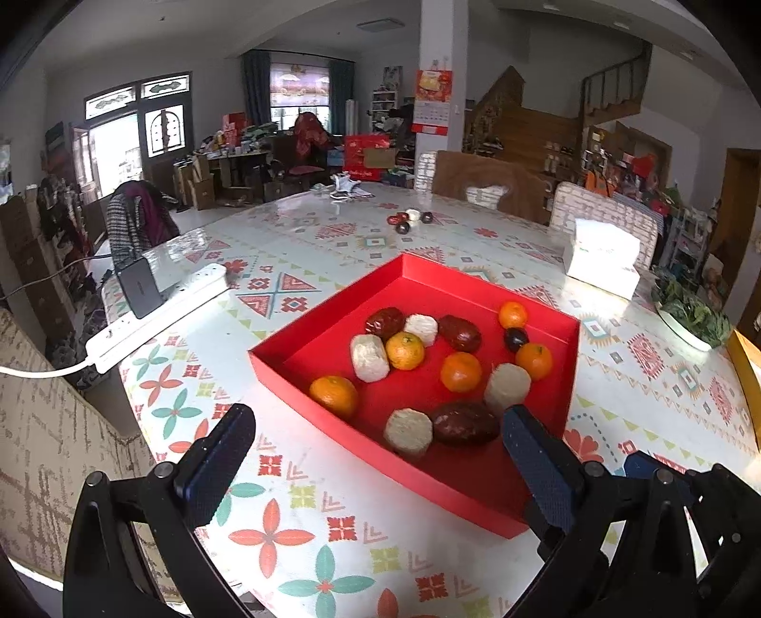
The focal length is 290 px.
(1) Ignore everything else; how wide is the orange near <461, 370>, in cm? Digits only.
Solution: 3.3
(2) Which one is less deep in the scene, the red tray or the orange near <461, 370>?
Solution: red tray
